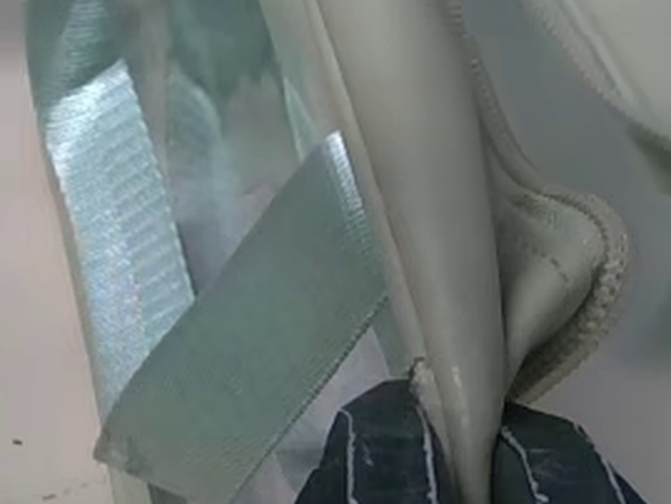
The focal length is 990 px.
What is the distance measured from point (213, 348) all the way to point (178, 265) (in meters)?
0.072

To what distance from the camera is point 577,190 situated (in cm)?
9.9

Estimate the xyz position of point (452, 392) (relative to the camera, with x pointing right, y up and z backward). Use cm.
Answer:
(1.0, -1.2, -8.4)

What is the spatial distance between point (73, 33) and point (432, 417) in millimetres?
159

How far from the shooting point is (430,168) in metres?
0.094

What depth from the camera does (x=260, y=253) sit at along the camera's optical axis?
0.112 meters

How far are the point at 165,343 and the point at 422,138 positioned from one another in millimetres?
51

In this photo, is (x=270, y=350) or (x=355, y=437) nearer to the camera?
(x=355, y=437)

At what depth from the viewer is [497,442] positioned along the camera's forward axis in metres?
0.084

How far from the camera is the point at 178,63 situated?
19.7cm

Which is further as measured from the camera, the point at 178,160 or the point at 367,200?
the point at 178,160

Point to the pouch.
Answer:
(582, 190)

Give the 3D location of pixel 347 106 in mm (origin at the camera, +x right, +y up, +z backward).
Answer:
(1, 14, -99)

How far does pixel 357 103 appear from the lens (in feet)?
0.322

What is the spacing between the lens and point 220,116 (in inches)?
7.35

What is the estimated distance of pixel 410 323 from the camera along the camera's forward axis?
0.294 ft

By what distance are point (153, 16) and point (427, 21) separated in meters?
0.112
